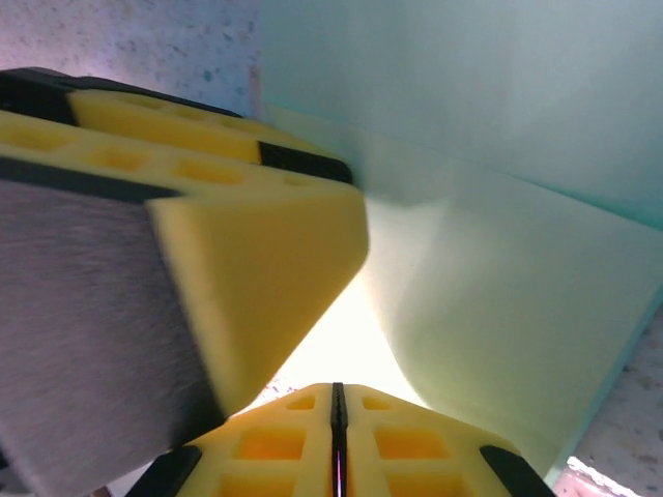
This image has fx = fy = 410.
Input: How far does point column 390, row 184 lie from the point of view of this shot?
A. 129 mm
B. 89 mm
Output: B
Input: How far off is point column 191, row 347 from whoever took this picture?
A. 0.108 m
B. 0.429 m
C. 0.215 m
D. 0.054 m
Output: D
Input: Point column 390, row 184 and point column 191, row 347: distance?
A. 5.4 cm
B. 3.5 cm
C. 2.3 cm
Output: A
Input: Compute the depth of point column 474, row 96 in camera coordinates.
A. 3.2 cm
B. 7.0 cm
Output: B
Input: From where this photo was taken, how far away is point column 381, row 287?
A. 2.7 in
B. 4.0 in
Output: B
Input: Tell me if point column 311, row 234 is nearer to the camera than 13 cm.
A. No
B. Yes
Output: B
